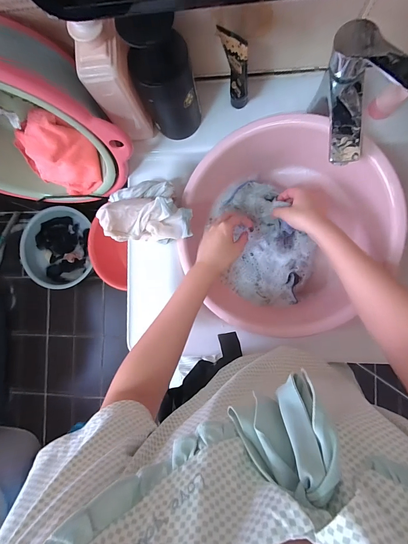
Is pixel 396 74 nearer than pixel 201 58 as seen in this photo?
Yes

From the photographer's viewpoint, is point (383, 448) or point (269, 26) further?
point (269, 26)

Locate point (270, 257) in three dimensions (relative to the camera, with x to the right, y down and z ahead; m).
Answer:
(0.130, -0.027, 0.542)

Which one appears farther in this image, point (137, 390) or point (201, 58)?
point (201, 58)

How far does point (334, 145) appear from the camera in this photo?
14.87 inches

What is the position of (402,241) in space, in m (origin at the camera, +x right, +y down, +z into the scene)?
(0.271, -0.041, 0.380)

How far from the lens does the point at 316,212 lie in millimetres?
433

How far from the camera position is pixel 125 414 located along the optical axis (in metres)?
0.294

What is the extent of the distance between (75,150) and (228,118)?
0.956ft

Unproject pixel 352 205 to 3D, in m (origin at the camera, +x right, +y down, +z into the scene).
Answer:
(0.274, -0.123, 0.511)

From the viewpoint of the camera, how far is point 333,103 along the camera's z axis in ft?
1.219

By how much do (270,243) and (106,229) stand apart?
30.3 centimetres

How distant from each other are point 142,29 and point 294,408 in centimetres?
42.6

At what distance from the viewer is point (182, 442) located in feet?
0.704

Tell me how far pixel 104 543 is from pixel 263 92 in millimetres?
616

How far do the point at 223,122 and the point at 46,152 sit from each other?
34.3 centimetres

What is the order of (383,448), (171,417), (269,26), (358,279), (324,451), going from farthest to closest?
1. (269,26)
2. (358,279)
3. (171,417)
4. (383,448)
5. (324,451)

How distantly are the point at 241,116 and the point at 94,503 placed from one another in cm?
55.7

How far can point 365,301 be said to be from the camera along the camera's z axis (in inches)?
13.86

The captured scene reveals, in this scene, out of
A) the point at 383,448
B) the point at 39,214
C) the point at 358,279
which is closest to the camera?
the point at 383,448

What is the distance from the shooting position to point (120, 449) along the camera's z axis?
23.5cm

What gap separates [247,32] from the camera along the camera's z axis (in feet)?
1.294

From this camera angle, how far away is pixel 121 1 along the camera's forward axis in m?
0.267
